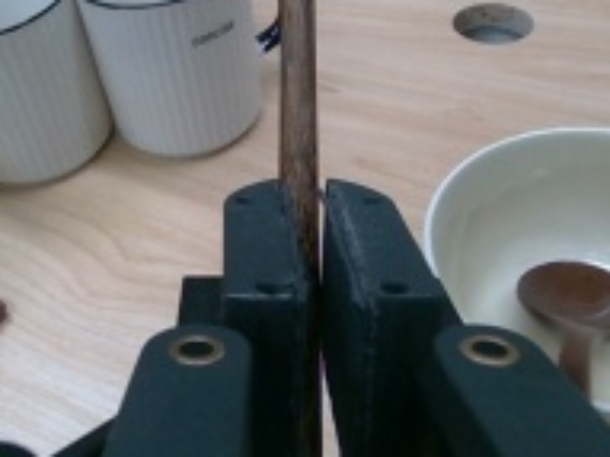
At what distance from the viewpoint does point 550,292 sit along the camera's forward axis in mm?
266

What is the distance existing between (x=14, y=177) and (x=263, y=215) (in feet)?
1.002

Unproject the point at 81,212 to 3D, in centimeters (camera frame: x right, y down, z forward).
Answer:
(-11.6, -0.8, 35.2)

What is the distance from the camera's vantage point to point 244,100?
366 millimetres

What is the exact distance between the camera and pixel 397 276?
0.262 feet

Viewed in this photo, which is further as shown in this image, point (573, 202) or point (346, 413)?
point (573, 202)

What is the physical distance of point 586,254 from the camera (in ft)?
0.940

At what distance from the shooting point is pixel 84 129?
0.360 meters

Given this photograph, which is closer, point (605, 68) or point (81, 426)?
point (81, 426)

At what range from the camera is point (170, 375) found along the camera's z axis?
0.216 ft

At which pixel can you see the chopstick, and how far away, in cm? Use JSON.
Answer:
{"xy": [298, 52], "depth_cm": 11.1}

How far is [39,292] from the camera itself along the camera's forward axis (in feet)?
1.036

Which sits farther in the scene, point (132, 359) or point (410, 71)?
point (410, 71)

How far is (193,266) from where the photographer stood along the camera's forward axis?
32.2 centimetres

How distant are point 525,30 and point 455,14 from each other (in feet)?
0.152

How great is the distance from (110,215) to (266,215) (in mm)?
274

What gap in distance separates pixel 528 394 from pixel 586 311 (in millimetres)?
206

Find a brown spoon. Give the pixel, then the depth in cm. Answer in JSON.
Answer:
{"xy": [573, 298], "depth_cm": 26.4}

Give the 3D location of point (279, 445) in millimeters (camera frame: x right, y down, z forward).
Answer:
(-3, 24, 79)
